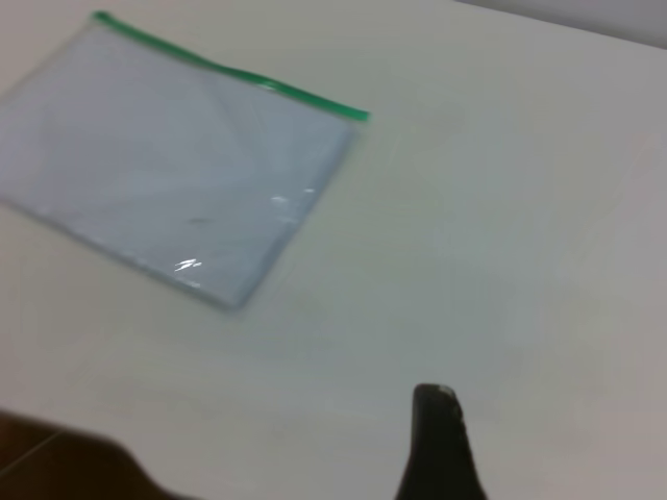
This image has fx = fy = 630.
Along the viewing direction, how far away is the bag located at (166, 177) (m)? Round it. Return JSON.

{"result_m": 0.56}

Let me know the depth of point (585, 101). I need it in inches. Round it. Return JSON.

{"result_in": 26}

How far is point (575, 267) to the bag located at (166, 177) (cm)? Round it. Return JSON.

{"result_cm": 36}

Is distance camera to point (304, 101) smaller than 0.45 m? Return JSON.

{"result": false}

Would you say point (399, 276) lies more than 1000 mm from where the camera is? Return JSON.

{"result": false}

